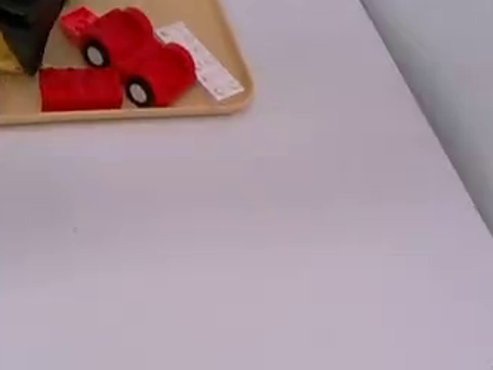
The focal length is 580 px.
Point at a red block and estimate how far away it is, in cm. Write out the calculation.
Pixel: (68, 88)
Opposite edges: (40, 90), (122, 90)
Size in pixels = 122 − 40 = 82 px
Physical size ≈ 6.4 cm
Depth = focal length × physical size ÷ size in pixels = 580 × 6.4 ÷ 82 = 45.3 cm
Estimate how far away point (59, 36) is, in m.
0.51
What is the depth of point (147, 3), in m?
0.56
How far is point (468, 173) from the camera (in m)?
0.54
